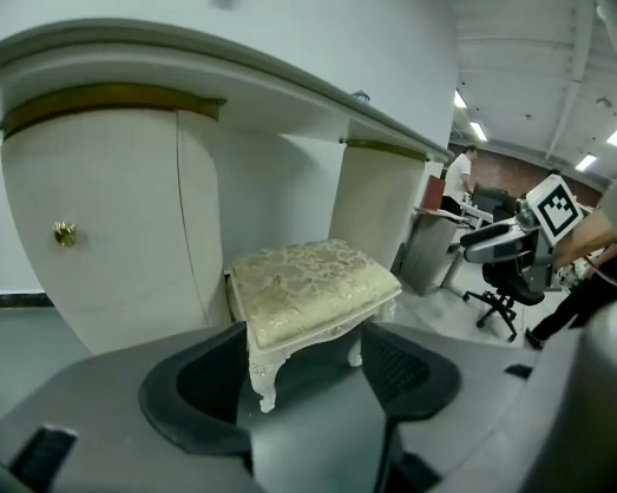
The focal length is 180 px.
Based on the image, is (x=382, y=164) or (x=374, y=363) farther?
(x=382, y=164)

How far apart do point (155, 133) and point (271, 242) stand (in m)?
0.802

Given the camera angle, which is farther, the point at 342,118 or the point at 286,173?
the point at 286,173

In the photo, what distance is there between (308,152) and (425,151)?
55.1cm

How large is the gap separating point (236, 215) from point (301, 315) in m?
0.623

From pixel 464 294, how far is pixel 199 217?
7.746 feet

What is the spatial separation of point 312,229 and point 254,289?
0.730 meters

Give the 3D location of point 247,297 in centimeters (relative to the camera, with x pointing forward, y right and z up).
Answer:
(32.5, -11.7, -9.9)

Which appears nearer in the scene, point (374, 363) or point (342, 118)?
point (374, 363)

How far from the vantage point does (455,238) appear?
125.9 centimetres

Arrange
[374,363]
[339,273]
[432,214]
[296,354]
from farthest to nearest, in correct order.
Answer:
1. [432,214]
2. [296,354]
3. [339,273]
4. [374,363]

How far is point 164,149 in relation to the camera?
16.1 cm

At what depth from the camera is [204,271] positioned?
30.8 cm

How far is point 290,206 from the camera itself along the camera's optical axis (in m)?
0.886

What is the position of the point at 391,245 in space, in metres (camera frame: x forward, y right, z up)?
(0.575, 0.281, 0.000)

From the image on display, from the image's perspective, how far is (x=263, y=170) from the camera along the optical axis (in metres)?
0.731

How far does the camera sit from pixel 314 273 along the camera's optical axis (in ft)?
1.303

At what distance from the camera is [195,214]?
254 mm

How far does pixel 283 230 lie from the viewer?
3.092ft

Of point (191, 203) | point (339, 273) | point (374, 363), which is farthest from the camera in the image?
point (339, 273)

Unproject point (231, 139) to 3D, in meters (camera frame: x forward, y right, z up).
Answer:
(0.606, -0.307, 0.423)

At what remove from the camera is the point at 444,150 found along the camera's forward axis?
0.376 metres

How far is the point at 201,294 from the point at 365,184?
0.517 metres
